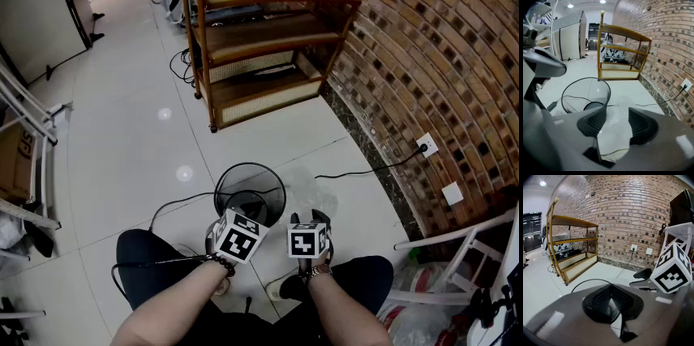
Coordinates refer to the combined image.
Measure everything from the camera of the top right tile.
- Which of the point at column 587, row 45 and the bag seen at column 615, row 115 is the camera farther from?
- The point at column 587, row 45
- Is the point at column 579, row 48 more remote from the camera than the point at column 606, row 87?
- Yes
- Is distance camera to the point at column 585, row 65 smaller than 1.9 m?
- Yes
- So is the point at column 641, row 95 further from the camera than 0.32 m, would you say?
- Yes
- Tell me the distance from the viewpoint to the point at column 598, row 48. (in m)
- Approx. 0.459 m
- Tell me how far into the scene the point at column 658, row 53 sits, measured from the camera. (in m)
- Approx. 0.365 m
